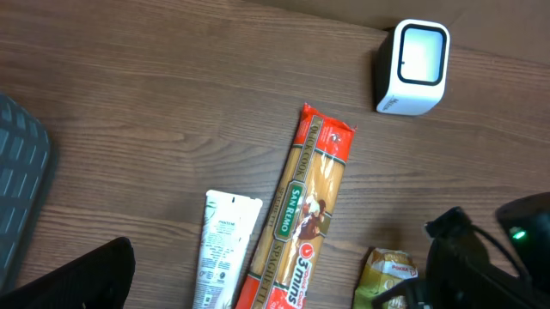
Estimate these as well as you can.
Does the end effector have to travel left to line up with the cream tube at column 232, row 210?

Yes.

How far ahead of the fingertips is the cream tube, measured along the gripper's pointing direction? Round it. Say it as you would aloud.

Twenty-three centimetres.

